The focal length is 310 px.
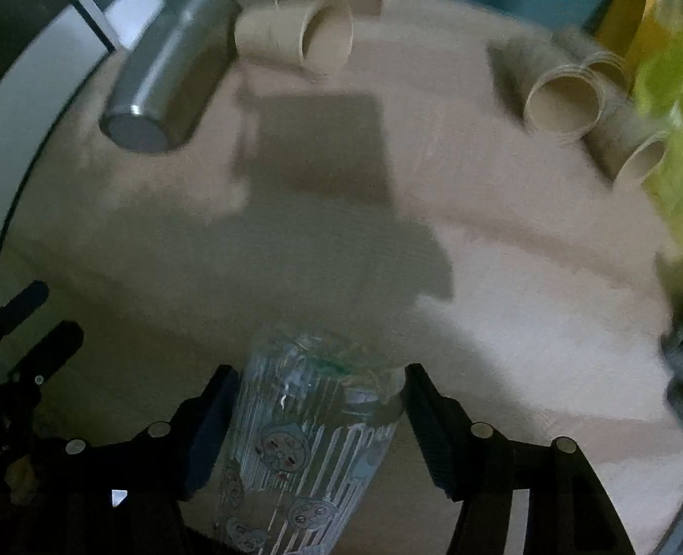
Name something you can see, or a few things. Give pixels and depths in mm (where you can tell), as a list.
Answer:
- clear plastic cup (307, 456)
- round wooden table (500, 281): 203 mm

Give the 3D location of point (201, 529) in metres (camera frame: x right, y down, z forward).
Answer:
(-0.105, 0.196, 0.163)

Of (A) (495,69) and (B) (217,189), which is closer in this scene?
(B) (217,189)

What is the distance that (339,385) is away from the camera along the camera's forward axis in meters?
0.090

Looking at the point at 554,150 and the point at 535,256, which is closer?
the point at 535,256

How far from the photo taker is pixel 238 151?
0.241 m

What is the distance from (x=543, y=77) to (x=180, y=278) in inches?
13.63

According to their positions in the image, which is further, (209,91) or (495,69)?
(495,69)

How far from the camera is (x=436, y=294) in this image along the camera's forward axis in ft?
0.667

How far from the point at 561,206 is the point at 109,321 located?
40.1cm

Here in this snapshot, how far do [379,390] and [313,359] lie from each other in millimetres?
24

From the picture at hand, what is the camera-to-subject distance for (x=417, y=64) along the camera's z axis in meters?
0.260

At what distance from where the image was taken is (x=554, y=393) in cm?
17.9

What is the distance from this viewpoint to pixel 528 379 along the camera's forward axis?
184mm

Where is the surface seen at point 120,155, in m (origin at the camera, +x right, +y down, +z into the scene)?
(-0.235, -0.135, 0.254)

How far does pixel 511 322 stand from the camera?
0.640 ft

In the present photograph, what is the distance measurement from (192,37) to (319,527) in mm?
349

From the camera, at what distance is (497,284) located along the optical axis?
202 mm
